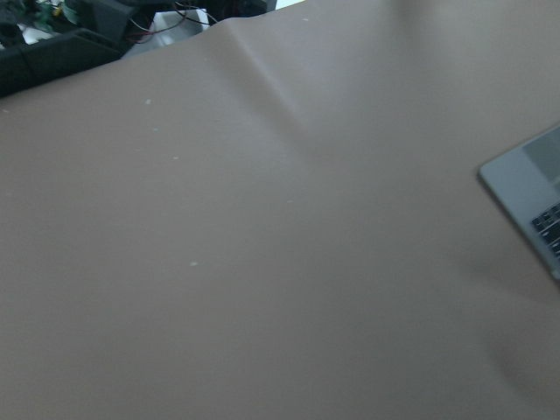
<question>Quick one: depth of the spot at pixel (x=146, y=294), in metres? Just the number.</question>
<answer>0.41</answer>
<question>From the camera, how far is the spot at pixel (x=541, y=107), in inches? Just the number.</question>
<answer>26</answer>
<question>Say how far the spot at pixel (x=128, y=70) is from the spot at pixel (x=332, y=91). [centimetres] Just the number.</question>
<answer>27</answer>
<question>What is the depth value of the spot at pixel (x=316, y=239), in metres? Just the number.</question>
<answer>0.48</answer>
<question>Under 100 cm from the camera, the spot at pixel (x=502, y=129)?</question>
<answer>yep</answer>
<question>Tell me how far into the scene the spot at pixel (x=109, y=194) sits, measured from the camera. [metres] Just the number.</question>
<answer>0.44</answer>
